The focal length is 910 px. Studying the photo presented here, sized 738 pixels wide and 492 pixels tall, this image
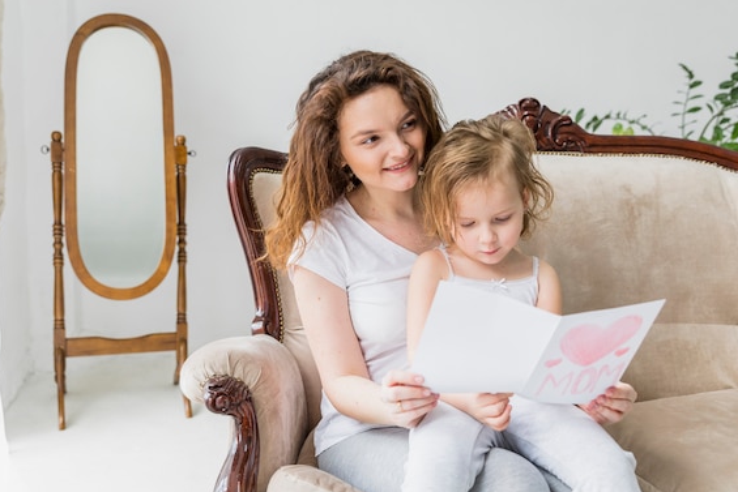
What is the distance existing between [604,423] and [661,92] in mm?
2779

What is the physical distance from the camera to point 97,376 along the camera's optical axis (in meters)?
3.68

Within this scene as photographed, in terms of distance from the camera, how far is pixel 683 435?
5.60 ft

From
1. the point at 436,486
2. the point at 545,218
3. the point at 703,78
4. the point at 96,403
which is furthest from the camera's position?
the point at 703,78

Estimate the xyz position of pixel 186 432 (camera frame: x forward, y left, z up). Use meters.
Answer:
(3.06, 0.61, -0.63)

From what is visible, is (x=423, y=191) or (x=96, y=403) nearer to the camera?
(x=423, y=191)

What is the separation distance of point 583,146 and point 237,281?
2060 millimetres

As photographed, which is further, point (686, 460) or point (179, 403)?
point (179, 403)

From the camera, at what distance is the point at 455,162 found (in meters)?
1.53

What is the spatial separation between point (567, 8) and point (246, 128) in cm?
145

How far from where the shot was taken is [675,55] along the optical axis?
12.9ft

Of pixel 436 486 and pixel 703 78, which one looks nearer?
pixel 436 486

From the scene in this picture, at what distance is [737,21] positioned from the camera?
3.94 metres

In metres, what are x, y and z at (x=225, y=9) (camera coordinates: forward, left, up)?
(3.72, 0.59, 0.96)

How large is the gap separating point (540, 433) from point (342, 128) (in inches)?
24.8

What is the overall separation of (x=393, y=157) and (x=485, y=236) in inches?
8.5

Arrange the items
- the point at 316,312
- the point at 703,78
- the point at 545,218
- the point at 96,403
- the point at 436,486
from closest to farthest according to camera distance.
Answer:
the point at 436,486, the point at 316,312, the point at 545,218, the point at 96,403, the point at 703,78

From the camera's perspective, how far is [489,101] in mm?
3869

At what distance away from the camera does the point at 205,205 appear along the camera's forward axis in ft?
12.4

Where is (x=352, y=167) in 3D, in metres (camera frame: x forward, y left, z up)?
(1.66, 0.03, 0.14)

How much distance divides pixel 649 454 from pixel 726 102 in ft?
5.93

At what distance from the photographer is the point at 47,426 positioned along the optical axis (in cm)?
309

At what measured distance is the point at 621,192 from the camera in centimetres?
207
